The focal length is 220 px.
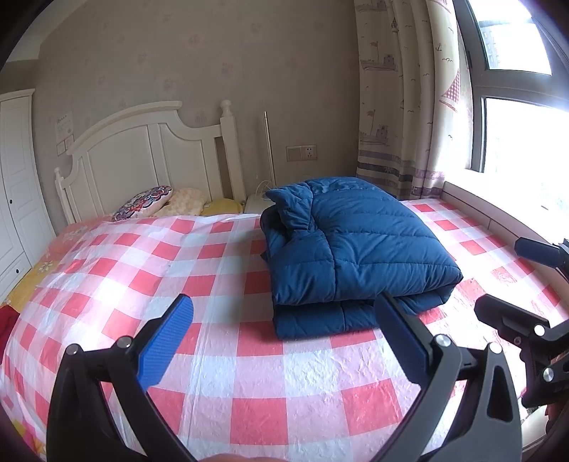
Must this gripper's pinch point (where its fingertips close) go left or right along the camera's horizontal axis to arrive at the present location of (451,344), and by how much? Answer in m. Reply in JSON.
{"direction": "right", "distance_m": 0.065}

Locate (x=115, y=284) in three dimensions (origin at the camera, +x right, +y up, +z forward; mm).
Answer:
(-302, -93, 303)

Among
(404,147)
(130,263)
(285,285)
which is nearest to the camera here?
(285,285)

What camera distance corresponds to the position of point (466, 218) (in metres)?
0.452

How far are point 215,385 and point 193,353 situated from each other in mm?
56

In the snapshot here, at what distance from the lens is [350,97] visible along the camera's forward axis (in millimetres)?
1008

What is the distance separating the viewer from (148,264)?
1.255ft

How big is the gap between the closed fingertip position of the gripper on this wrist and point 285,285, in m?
0.079

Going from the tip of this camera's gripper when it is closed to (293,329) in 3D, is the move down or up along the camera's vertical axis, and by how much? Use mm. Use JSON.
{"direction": "down", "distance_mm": 74}

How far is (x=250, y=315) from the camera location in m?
0.283

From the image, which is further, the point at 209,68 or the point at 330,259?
the point at 209,68

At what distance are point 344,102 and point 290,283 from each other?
1.171 meters

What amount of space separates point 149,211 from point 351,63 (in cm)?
129.4

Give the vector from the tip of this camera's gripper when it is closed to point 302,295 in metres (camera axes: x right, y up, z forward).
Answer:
(0.020, -0.027, 0.077)

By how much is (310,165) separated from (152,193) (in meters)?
0.858

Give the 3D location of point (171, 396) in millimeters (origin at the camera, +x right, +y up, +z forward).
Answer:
(-126, -185, 172)

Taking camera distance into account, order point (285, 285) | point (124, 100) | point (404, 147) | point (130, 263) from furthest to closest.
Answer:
point (124, 100), point (404, 147), point (130, 263), point (285, 285)

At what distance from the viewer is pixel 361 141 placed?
91.1 centimetres

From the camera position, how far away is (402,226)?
0.258m

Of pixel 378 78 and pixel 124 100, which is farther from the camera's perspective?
pixel 124 100

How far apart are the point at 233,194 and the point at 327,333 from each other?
1071 millimetres

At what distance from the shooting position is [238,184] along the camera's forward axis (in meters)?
1.165

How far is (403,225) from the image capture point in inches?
10.28

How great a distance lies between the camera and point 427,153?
1.748ft

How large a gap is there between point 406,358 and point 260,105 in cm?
120.3

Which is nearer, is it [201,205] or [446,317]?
[446,317]

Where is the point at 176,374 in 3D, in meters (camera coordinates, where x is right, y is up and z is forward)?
(-0.127, -0.169, 0.199)
